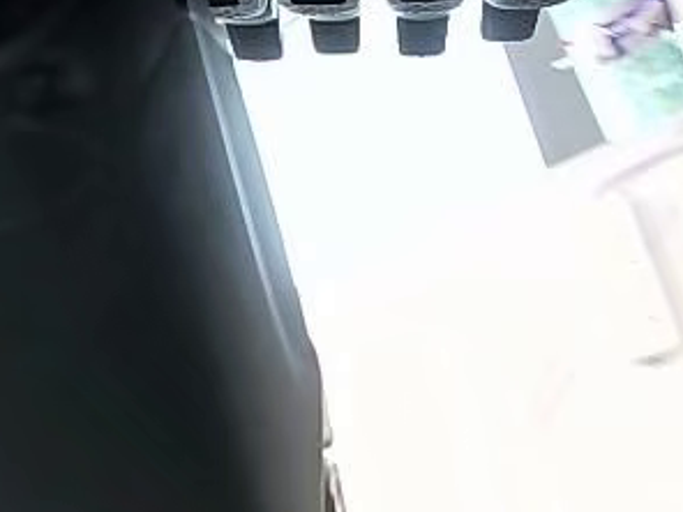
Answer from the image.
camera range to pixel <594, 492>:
830 millimetres
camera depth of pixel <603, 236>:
899 millimetres
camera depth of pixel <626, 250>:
876 millimetres
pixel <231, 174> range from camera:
61 millimetres
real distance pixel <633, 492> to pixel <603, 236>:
306 millimetres
